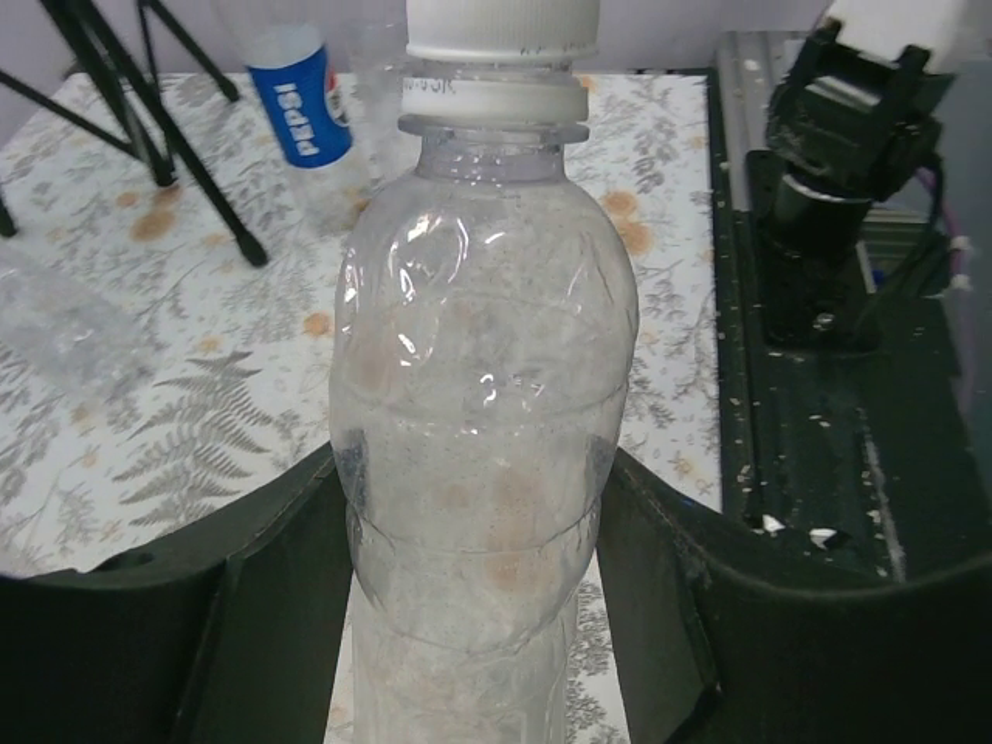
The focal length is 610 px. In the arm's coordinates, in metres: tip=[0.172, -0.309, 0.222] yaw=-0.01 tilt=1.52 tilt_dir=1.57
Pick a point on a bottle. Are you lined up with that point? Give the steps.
Bottle: at (487, 293)
Spot straight below the gripper: (478, 451)
Gap right in the picture ≈ 0.008 m
Gap up in the picture ≈ -0.008 m, ignoring height (the point only appears above the landing spot because of the viewpoint)
Picture right, in the arm's axes = (cos(yaw), sin(yaw)) = (cos(-0.01), sin(-0.01)) = (1.000, -0.010)
Picture up, in the arm's axes = (-sin(yaw), cos(yaw)) = (0.010, 1.000)
Move = gap right × picture right + gap up × picture up = 0.008 × (1.000, -0.010) + (-0.008) × (0.010, 1.000) = (0.008, -0.008) m
New position = tip + move = (0.172, -0.309) + (0.008, -0.008) = (0.180, -0.317) m
Length of the move = √(0.008² + (-0.008)²) = 0.011 m
Lined up (within 0.02 m)? 0.011 < 0.02, so yes
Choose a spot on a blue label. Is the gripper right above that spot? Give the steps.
Blue label: at (301, 96)
Spot straight below the gripper: (478, 451)
Gap right in the picture ≈ -0.130 m
Gap up in the picture ≈ 0.314 m
Picture right, in the arm's axes = (cos(yaw), sin(yaw)) = (cos(-0.01), sin(-0.01)) = (1.000, -0.010)
Picture up, in the arm's axes = (-sin(yaw), cos(yaw)) = (0.010, 1.000)
Move = gap right × picture right + gap up × picture up = -0.130 × (1.000, -0.010) + 0.314 × (0.010, 1.000) = (-0.127, 0.315) m
New position = tip + move = (0.172, -0.309) + (-0.127, 0.315) = (0.045, 0.006) m
Length of the move = √((-0.127)² + 0.315²) = 0.340 m
Lined up (within 0.02 m)? 0.340 ≥ 0.02, so no
